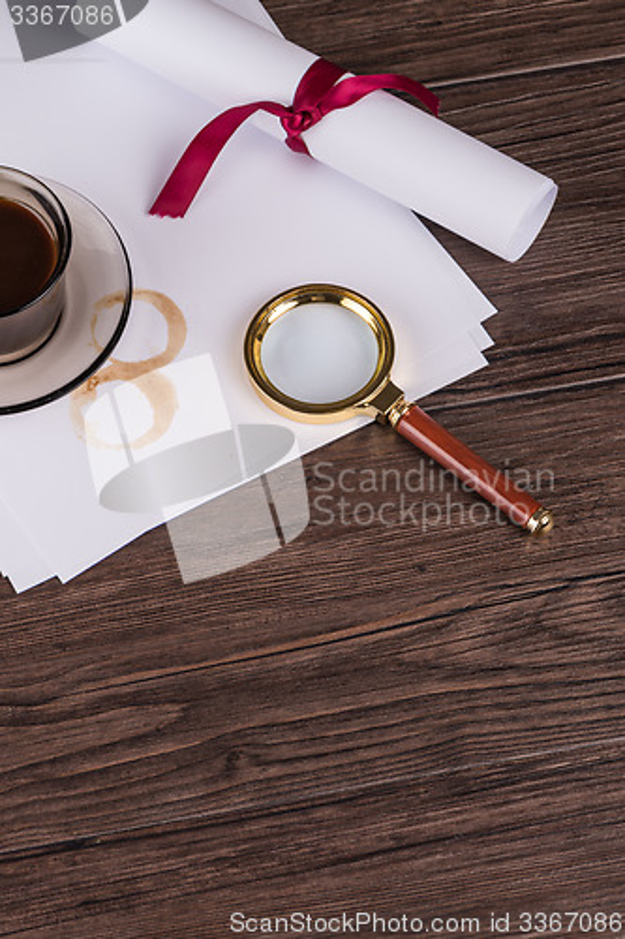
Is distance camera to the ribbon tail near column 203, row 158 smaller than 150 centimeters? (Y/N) Y.
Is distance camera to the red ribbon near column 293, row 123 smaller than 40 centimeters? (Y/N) N.
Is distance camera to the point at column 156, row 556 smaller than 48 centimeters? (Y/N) N.
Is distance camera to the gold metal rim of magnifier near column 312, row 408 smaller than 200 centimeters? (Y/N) Y.
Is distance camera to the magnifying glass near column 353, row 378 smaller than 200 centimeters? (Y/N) Y.
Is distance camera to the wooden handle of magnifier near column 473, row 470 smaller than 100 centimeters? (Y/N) Y.
